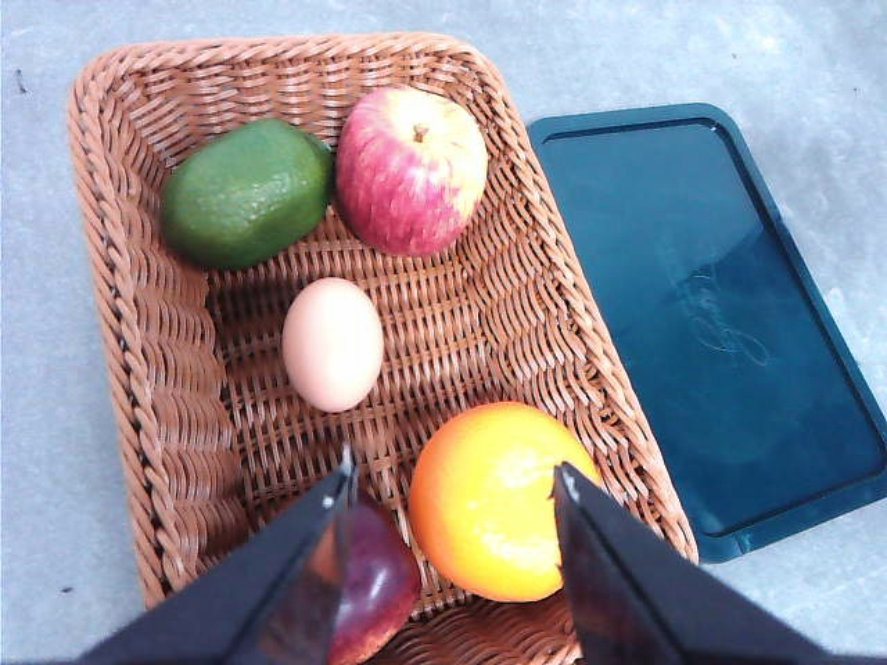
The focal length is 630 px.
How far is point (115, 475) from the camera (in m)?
0.269
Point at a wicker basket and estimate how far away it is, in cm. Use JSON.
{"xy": [133, 347], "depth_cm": 22.7}
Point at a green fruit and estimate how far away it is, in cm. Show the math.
Location: (247, 190)
Edge pixels: (168, 242), (327, 148)
Apparent size = √((327 − 168)² + (242 − 148)²) = 185 px
Real size ≈ 8.2 cm
Distance = focal length × real size / apparent size = 630 × 8.2 / 185 = 27.9 cm
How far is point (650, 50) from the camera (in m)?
0.455
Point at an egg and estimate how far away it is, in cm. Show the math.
Location: (333, 344)
Edge pixels: (333, 277), (333, 412)
Apparent size = 412 − 277 = 135 px
Real size ≈ 5.9 cm
Distance = focal length × real size / apparent size = 630 × 5.9 / 135 = 27.5 cm
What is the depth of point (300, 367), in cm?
26.3
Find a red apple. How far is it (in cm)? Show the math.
Location: (410, 169)
Edge pixels: (382, 251), (435, 95)
Apparent size = √((435 − 382)² + (251 − 95)²) = 165 px
Real size ≈ 7.6 cm
Distance = focal length × real size / apparent size = 630 × 7.6 / 165 = 29.0 cm
